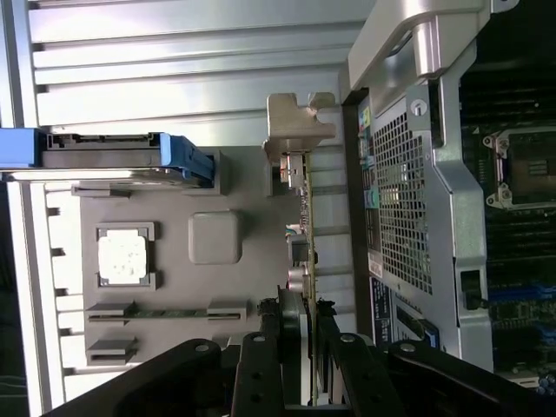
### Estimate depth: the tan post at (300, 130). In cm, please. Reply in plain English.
I'd say 13.2 cm.

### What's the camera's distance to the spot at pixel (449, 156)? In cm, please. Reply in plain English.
The depth is 18.2 cm.

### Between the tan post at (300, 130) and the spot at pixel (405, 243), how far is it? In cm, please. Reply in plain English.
I'd say 13.7 cm.

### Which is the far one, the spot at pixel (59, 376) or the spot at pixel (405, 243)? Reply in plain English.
That's the spot at pixel (59, 376).

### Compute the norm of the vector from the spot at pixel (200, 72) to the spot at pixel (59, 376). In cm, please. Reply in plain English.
approx 33.3 cm

